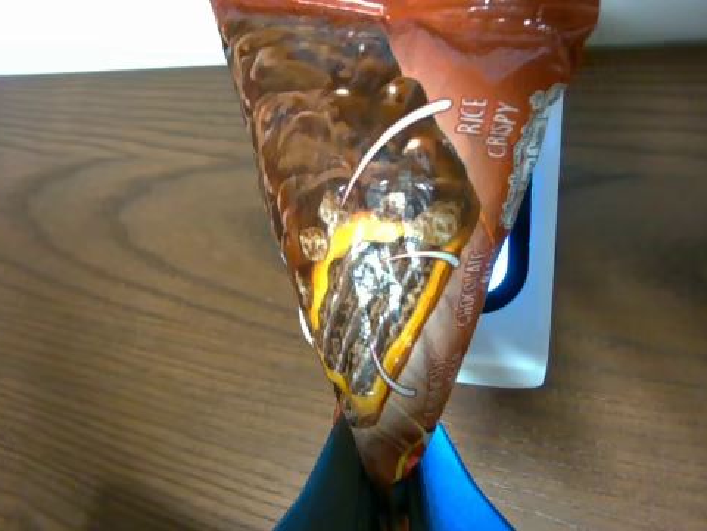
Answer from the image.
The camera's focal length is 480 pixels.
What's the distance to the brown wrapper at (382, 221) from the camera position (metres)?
0.063

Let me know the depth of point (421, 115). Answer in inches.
2.5

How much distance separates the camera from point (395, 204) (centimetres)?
6.3

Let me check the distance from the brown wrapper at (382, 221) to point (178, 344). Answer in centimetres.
22.7

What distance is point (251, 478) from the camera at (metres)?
0.231

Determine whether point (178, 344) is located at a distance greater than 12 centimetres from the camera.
yes

